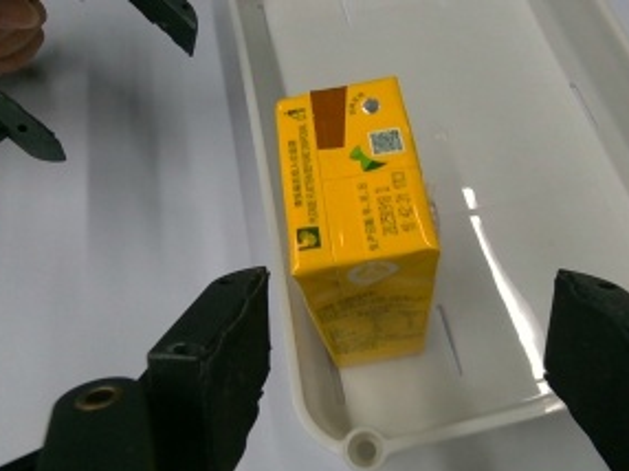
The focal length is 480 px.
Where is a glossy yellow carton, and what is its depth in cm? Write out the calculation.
Position in the image: (363, 247)
Edge pixels: (289, 236), (429, 209)
Apparent span = sqrt((429 - 289)^2 + (236 - 209)^2) = 143 px
True span ≈ 3.9 cm
Distance from the camera = focal length * true span / apparent span = 480 * 3.9 / 143 = 13.1 cm
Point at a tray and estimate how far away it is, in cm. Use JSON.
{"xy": [575, 185], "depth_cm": 25.4}
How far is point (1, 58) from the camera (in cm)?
26.1
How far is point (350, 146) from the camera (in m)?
0.14
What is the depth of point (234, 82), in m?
0.30
